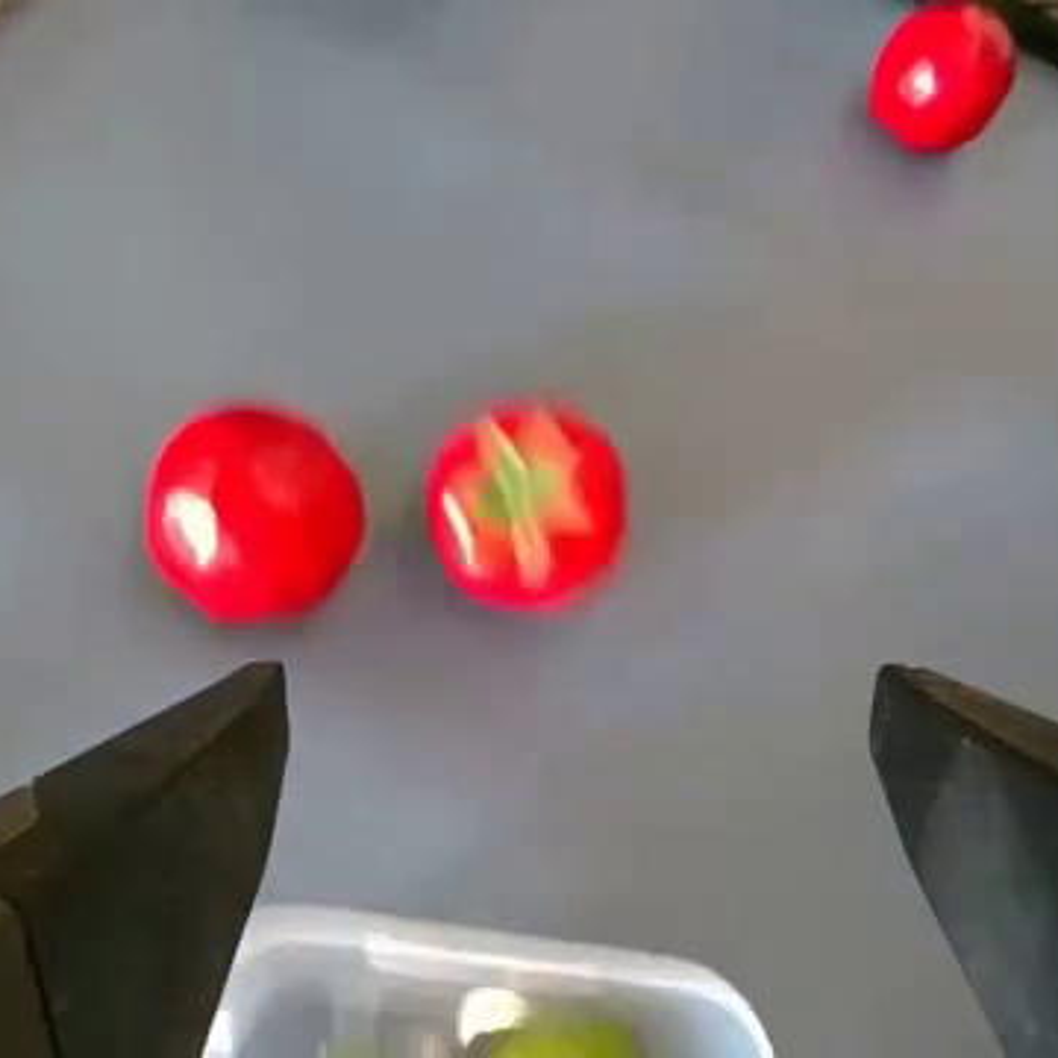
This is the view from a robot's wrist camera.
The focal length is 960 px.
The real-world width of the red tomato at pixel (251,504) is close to 68 millimeters.
